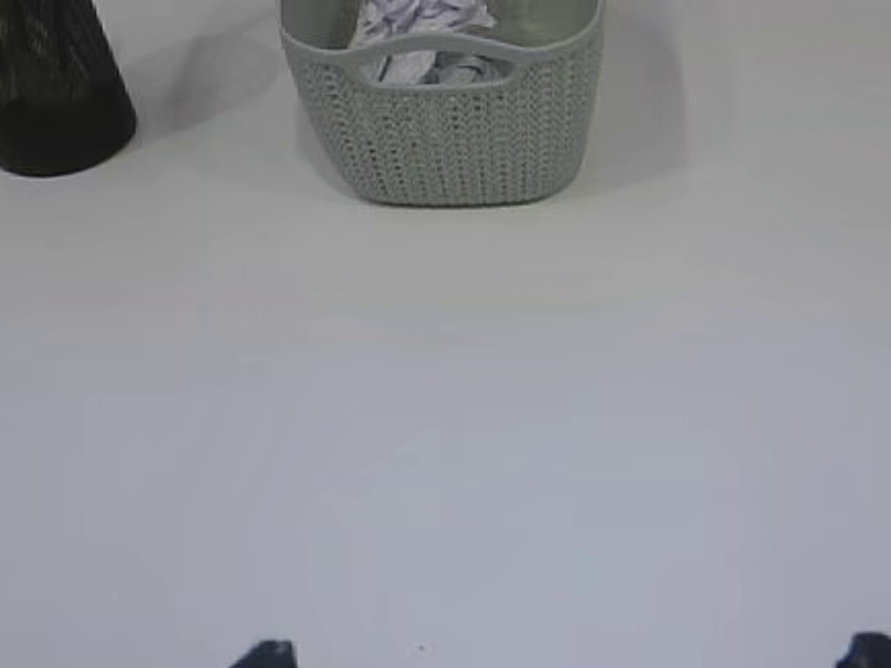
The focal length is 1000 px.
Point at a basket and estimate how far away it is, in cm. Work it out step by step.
Location: (499, 142)
Edges: (304, 102), (592, 102)
Span in the image = 592 - 304 = 288 px
Actual span ≈ 13.7 cm
Depth = focal length · actual span / span in the image = 1000 · 13.7 / 288 = 47.6 cm
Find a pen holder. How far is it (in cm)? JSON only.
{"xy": [29, 66], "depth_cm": 49.4}
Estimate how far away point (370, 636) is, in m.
0.37
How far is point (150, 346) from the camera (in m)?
0.46
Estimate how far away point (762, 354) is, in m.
0.45
